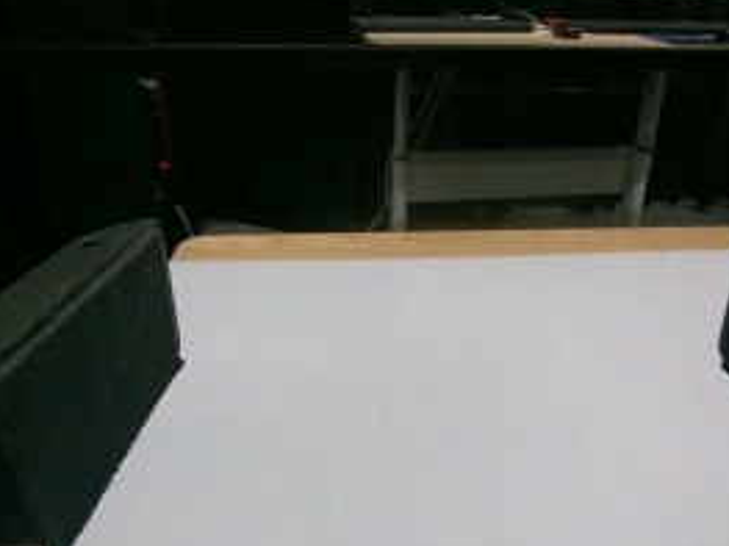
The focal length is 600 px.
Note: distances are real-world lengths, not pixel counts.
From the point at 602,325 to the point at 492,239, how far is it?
0.577 feet

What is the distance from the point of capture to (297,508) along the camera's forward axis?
9.90 inches

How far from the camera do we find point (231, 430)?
11.67 inches

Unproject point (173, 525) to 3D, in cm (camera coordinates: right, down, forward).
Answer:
(-7.6, 10.1, 24.6)

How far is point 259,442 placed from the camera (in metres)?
0.289

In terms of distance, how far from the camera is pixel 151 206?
151.1 cm

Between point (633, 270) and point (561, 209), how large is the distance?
2057 mm

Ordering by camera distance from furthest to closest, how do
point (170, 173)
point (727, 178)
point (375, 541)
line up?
1. point (727, 178)
2. point (170, 173)
3. point (375, 541)

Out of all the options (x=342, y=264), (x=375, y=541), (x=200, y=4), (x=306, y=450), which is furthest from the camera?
(x=200, y=4)

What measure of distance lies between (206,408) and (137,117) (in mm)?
1258

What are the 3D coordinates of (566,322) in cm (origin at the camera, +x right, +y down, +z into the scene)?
(13.2, 3.2, 38.3)

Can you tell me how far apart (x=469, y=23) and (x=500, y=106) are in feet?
2.415

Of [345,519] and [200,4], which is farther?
[200,4]

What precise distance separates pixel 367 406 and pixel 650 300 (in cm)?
22.7

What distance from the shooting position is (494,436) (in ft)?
0.948

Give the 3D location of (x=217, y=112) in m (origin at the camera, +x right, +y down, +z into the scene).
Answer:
(-0.485, -0.535, 2.037)

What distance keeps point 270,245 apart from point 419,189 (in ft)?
4.812

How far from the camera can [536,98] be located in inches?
86.08

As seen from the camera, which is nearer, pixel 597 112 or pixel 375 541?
pixel 375 541

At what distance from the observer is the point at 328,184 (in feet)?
7.053

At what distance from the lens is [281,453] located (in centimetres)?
28.2

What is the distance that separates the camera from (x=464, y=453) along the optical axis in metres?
0.279

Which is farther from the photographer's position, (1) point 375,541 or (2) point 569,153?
(2) point 569,153
